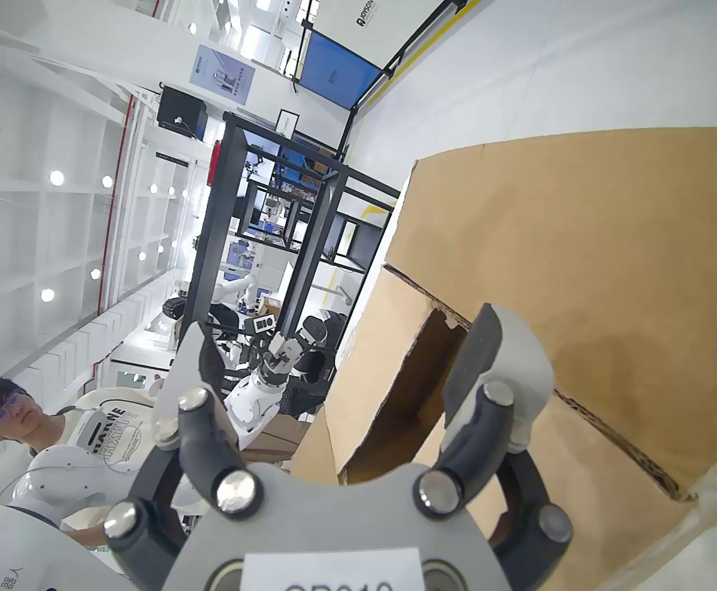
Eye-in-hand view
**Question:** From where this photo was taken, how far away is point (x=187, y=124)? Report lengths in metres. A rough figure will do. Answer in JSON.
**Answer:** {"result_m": 3.15}

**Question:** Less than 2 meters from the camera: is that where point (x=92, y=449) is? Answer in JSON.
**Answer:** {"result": true}

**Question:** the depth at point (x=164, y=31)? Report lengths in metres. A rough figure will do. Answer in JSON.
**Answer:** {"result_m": 2.60}

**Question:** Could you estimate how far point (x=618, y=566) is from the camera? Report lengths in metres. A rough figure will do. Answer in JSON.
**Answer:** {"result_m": 0.09}

